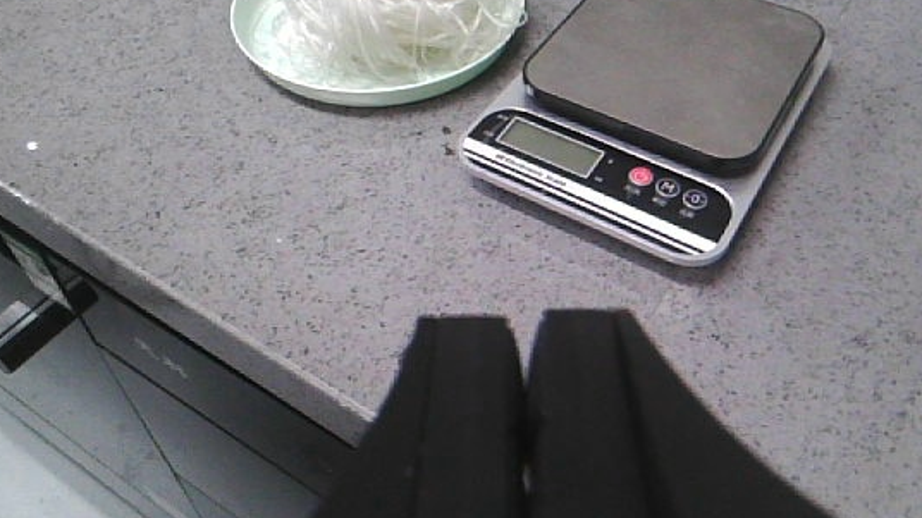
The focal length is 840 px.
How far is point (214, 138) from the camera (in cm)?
47.6
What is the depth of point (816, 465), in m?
0.340
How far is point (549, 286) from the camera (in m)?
0.401
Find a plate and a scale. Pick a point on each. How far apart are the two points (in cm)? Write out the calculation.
Plate: at (257, 4), depth ~ 54.9 cm
Scale: at (645, 123), depth ~ 43.4 cm
Gap across the image ~ 24.6 cm
Depth gap = 54.9 - 43.4 = 11.5 cm
Distance = sqrt(gap across the image**2 + depth gap**2) = sqrt(24.6**2 + 11.5**2) = 27.2 cm
